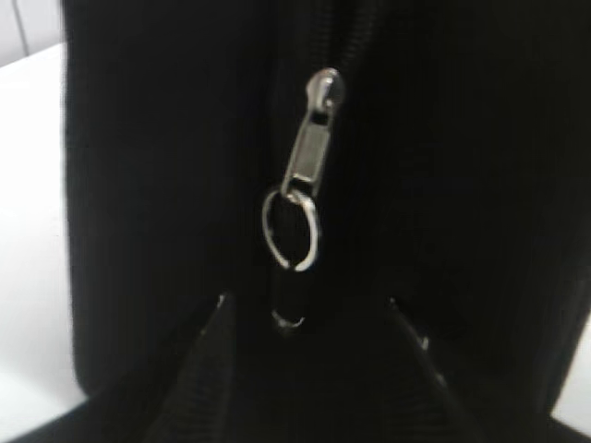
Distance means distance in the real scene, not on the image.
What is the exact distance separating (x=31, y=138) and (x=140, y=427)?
0.384 meters

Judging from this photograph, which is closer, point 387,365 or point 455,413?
point 455,413

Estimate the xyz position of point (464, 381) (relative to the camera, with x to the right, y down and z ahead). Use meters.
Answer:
(0.029, 0.030, 0.078)

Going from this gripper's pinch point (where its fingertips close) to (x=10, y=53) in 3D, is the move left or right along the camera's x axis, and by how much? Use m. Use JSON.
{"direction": "left", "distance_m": 0.304}

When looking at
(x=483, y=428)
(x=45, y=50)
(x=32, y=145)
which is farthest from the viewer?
(x=45, y=50)

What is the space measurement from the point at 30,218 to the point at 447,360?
28.7cm

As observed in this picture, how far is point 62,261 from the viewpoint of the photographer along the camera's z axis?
0.261 metres

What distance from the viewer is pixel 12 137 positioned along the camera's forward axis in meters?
0.381

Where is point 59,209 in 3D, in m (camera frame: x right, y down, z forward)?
(-0.155, 0.002, 0.302)

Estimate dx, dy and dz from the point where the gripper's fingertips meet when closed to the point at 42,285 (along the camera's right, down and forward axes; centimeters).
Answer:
(-13.7, 1.1, 12.4)

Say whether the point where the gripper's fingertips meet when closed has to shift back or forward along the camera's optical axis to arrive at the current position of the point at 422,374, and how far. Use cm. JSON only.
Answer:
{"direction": "back", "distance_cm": 3.8}

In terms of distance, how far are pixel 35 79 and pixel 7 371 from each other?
0.372 meters

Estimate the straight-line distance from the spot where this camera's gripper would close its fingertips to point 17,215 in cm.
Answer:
25.3

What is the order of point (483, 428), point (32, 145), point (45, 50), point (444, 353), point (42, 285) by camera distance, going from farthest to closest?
point (45, 50)
point (32, 145)
point (42, 285)
point (444, 353)
point (483, 428)

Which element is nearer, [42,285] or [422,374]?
[422,374]

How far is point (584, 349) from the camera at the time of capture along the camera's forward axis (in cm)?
23.0

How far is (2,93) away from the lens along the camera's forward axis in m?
0.447

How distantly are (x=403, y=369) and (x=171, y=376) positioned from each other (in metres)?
0.046

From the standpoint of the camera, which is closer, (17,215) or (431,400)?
(431,400)

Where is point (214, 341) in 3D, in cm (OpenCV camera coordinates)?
(-1.7, 2.9, 9.7)

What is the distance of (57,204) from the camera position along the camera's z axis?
305 mm

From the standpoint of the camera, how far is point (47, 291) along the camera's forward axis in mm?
242

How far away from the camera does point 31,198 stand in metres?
0.311

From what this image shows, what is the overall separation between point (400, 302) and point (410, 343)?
2.0 cm

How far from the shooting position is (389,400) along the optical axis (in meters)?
0.104

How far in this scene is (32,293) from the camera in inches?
9.42
